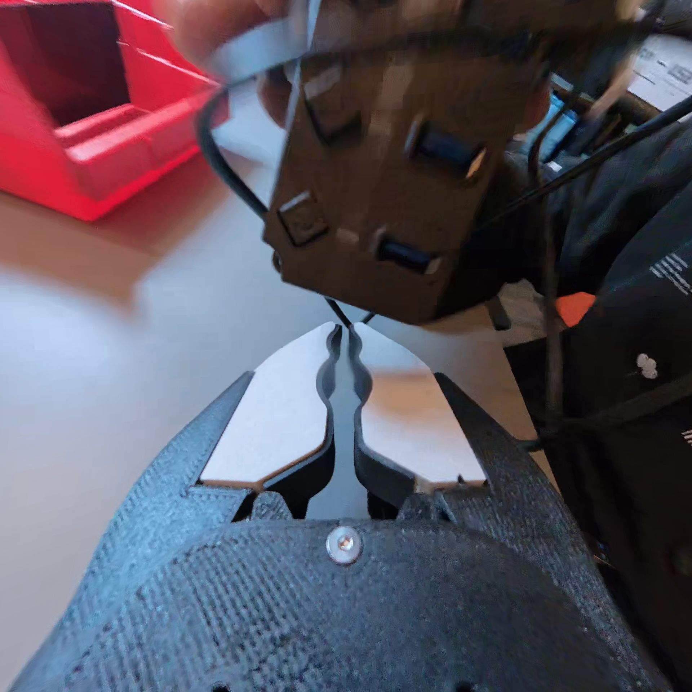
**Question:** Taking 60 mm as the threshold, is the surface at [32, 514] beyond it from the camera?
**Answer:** Yes

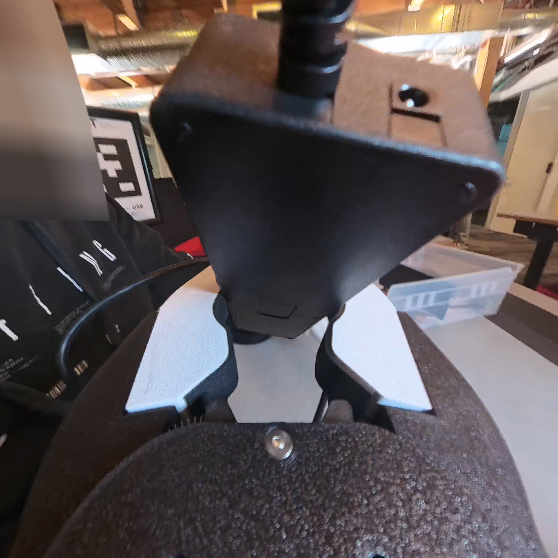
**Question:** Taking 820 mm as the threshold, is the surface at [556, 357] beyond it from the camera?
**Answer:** No

